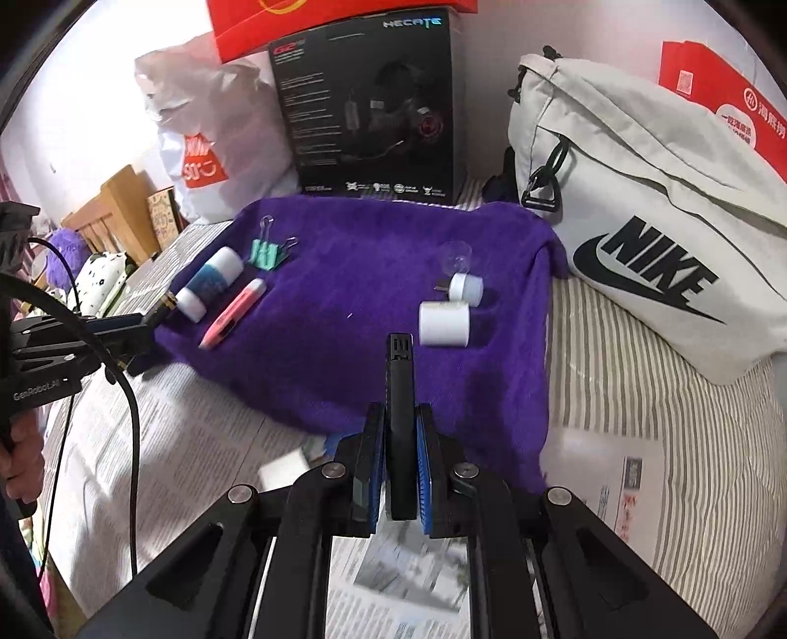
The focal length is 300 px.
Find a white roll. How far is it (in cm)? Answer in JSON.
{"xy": [443, 322], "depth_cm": 19.0}
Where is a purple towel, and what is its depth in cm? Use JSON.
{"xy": [304, 358], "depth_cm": 21.2}
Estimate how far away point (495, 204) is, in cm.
25.7
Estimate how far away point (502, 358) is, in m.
0.196
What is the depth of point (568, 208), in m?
0.195
